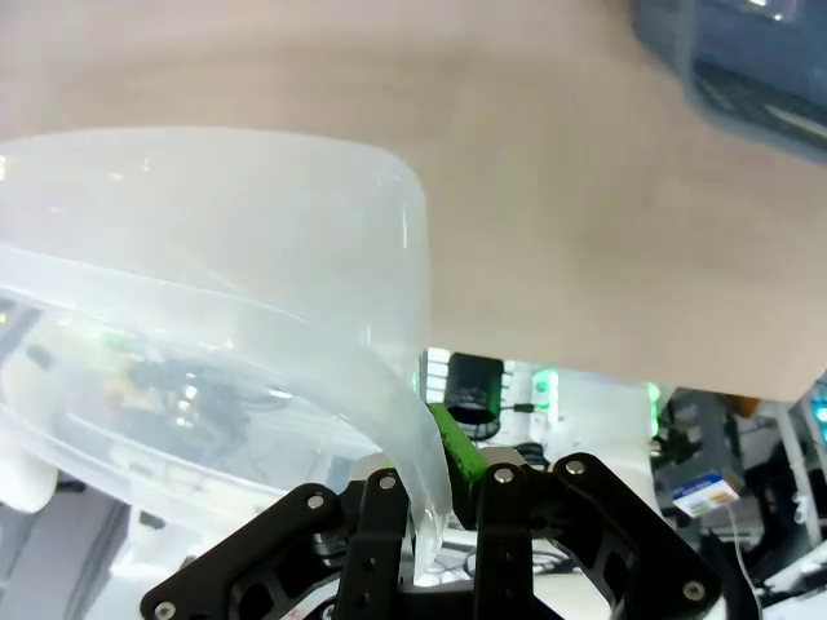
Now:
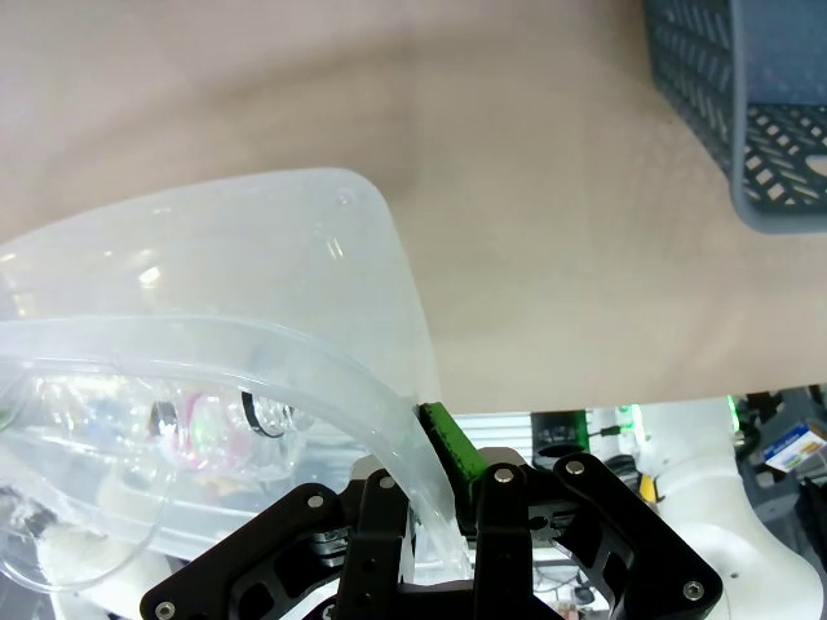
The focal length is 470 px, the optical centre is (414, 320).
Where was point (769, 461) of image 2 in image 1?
[677, 502]
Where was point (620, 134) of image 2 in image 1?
[590, 65]
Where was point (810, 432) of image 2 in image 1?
[724, 481]
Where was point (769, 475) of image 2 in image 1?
[673, 520]
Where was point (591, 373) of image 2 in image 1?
[516, 315]
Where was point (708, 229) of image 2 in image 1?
[660, 184]
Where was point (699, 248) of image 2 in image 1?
[648, 202]
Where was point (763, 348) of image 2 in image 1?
[696, 334]
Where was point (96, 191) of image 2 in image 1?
[88, 29]
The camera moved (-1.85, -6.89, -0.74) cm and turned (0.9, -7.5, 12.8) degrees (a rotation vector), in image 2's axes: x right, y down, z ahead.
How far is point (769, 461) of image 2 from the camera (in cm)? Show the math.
Same point in image 1: (677, 502)
Lens distortion: too large to triangulate
Depth by eye ≈ 119.9 cm
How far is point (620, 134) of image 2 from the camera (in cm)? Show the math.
Same point in image 1: (590, 65)
Lens distortion: too large to triangulate
Depth by eye ≈ 24.4 cm
